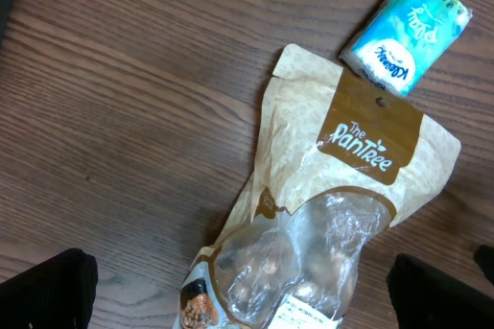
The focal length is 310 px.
* **offset from gripper axis to the mint-green packet at [418, 23]:** 12.0 cm to the right and 6.1 cm up
* **the label at [369, 132] sideways correction:** 8.6 cm to the right
* **forward distance from the gripper tips along the gripper's axis to the label at [369, 132]:** 12.0 cm
* **the mint-green packet at [418, 23] depth from viewpoint:** 20.7 cm
